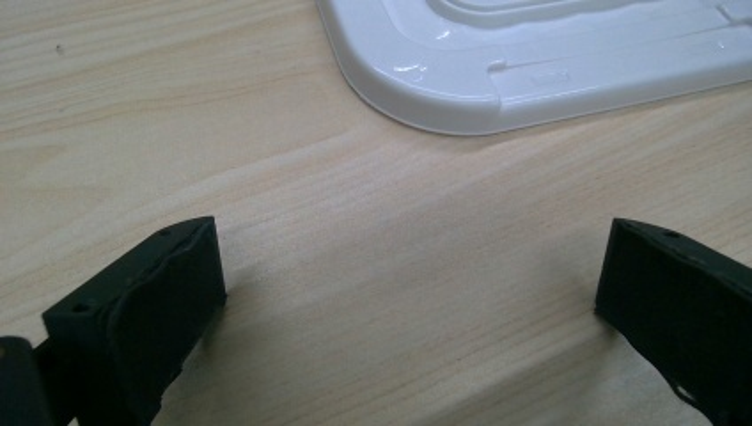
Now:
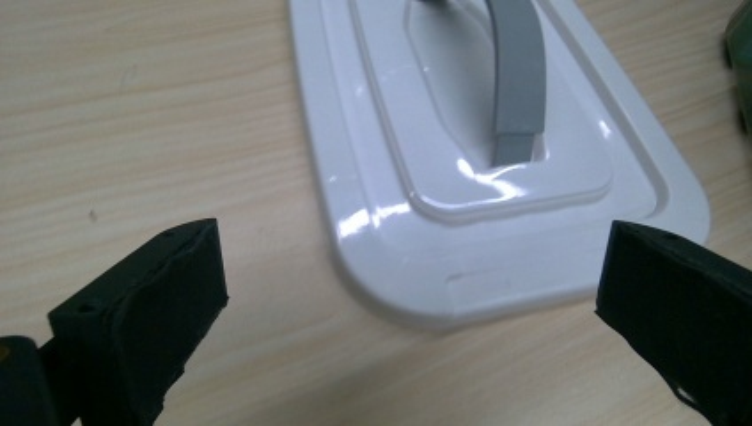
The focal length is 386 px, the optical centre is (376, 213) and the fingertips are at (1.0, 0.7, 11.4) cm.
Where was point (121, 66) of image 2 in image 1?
out of view
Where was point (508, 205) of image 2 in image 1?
[555, 1]
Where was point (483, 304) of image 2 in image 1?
[538, 96]
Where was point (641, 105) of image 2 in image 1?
out of view
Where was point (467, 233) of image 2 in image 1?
[507, 32]
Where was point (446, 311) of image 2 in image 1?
[492, 100]
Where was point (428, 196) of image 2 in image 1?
out of view
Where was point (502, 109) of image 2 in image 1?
out of view
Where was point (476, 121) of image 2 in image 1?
out of view
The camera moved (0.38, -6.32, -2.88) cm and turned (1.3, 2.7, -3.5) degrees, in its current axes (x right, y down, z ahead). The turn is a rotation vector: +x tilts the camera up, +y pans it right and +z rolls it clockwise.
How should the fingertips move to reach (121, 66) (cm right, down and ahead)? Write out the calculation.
Match in image 1: out of view, so can't triangulate
Depth by eye ≈ 20.2 cm
Right of the camera ≈ -13.5 cm
Down from the camera ≈ -7.8 cm
Offset = (right, down, depth) − fingertips = (-13.5, -7.8, 20.2) − (1.0, 0.7, 11.4) = (-14.5, -8.5, 8.8) cm
If I closed now, would that point be between the fingertips? no
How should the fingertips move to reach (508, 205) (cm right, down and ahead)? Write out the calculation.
Match in image 1: (555, 1)
Lens distortion: small
With the camera's turn undone = (555, 1) rotated by (-1.3, -2.7, 3.5) degrees = (543, 27)
Parallax in y = 27 − 205 = -178 px
Pixels from centre = 27 − 213 = -186 px
Depth = (focal length × move down − pixels from centre × move ahead) ÷ parallax = (386 × (-6.32) − (-186) × (-2.88)) ÷ (-178) = (-2439.52 − 535.68) ÷ (-178) = -2975.2 ÷ (-178) = 16.7 cm
Right of the camera = (x − centre x) × depth ÷ focal length = (508 − 376) × 16.7 ÷ 386 = 5.7 cm
Down from the camera = (y − centre y) × depth ÷ focal length = (205 − 213) × 16.7 ÷ 386 = -0.3 cm
Offset = (right, down, depth) − fingertips = (5.7, -0.3, 16.7) − (1.0, 0.7, 11.4) = (4.7, -1.0, 5.3) cm
If I closed now, would that point be between the fingertips? no
